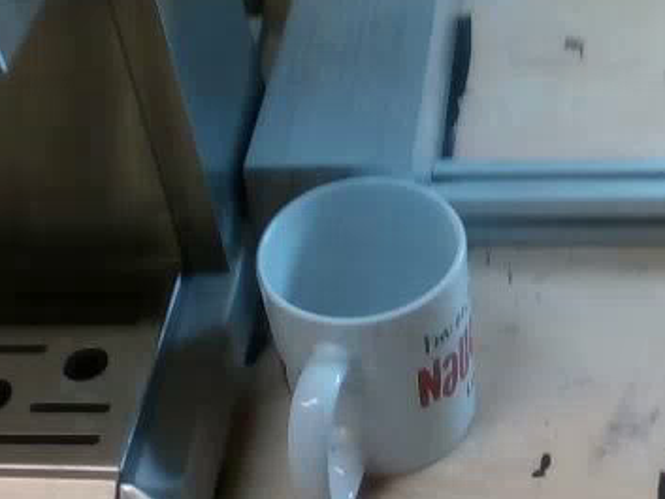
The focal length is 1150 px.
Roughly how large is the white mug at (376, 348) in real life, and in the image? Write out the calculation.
Real span ~ 12.2 cm
Edge pixels: (349, 182), (397, 471)
Apparent span = sqrt((397 - 349)**2 + (471 - 182)**2) = 293 px
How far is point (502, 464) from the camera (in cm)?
48.0
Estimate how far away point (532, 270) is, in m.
0.554
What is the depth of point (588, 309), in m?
0.531
